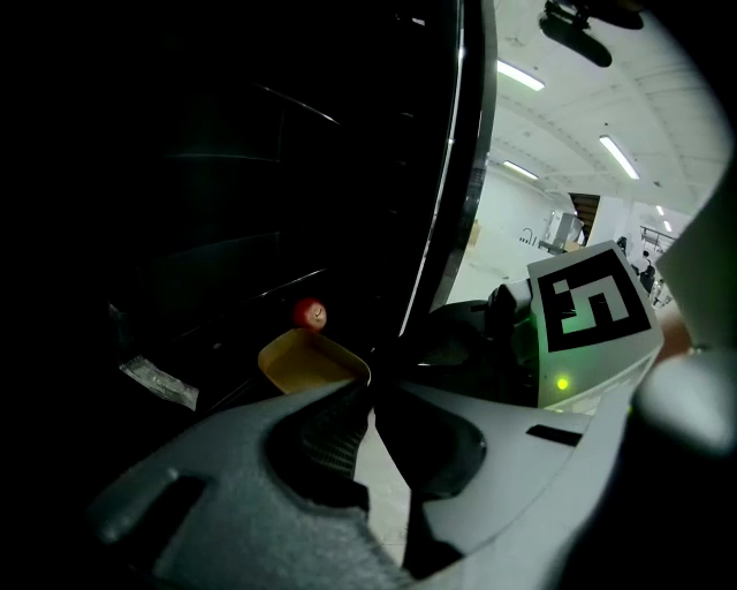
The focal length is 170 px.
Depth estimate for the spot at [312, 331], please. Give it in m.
~0.32 m
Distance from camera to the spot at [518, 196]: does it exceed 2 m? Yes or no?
yes
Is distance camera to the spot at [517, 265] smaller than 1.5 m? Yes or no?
no
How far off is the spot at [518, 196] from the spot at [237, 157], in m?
~5.47 m
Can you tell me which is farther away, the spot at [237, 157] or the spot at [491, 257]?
the spot at [491, 257]
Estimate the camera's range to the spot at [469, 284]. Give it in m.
~1.63 m
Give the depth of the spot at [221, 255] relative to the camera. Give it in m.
~0.24 m
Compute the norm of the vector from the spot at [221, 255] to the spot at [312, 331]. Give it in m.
~0.21 m
